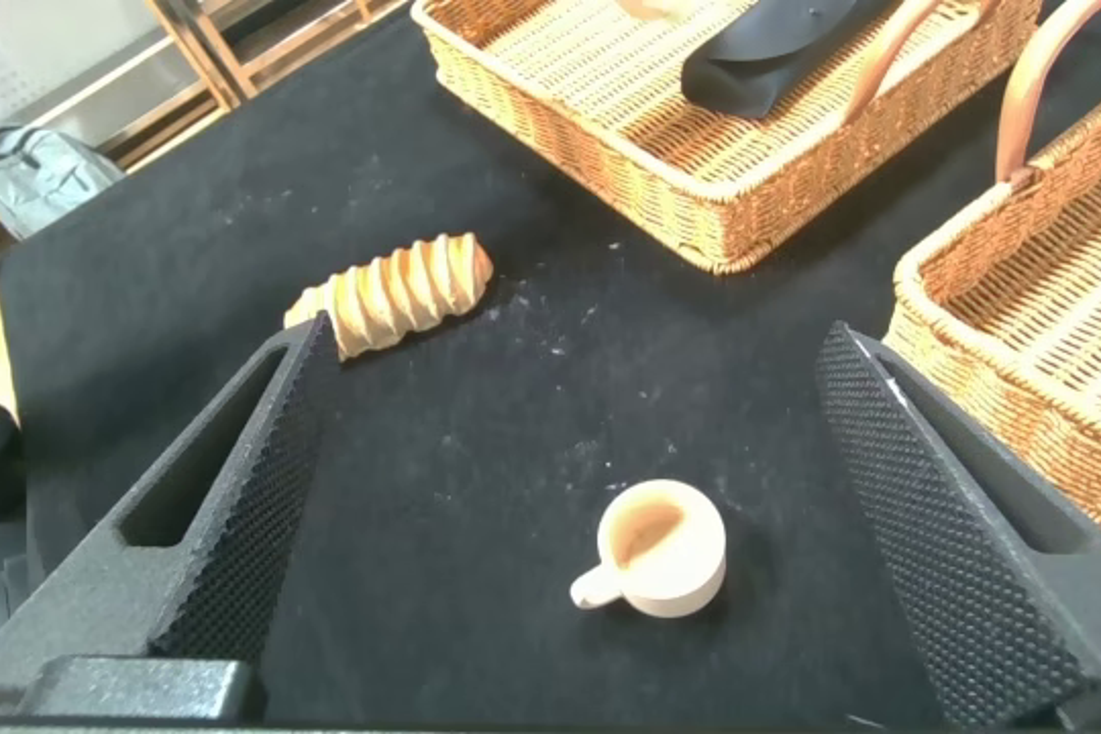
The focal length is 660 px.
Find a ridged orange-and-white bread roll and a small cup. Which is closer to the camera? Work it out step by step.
Ridged orange-and-white bread roll: at (390, 298), depth ≈ 43.9 cm
Small cup: at (661, 539), depth ≈ 32.9 cm
Comparison: 32.9 < 43.9
Closer: small cup
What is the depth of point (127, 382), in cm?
51.2
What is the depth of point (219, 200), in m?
0.622
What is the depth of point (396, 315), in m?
0.440
